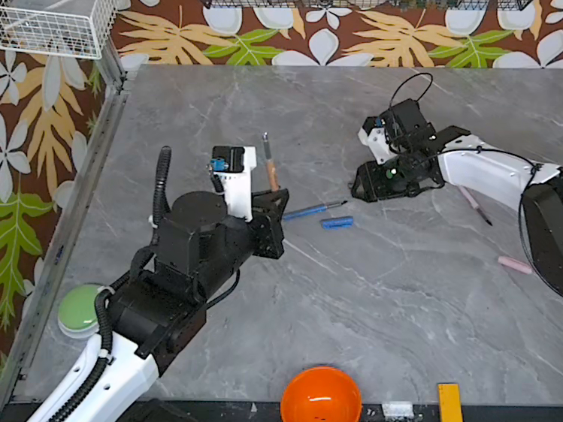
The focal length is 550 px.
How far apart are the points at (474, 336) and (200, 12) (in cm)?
81.5
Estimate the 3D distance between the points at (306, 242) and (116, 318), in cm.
46.2
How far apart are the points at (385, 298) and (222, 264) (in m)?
0.381
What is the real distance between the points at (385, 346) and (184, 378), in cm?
31.0
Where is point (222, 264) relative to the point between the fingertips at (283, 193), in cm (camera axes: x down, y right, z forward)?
6.3, -5.1, -14.8
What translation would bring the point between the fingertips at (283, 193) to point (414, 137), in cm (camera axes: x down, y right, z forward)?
-7.7, 19.1, 8.4
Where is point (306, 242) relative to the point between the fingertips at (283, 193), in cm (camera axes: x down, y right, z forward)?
11.1, 1.4, 20.6
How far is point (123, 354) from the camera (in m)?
0.507
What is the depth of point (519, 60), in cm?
124.9
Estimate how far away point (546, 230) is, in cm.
58.8
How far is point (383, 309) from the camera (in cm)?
90.0
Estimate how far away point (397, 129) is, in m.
0.869
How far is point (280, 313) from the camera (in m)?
0.900
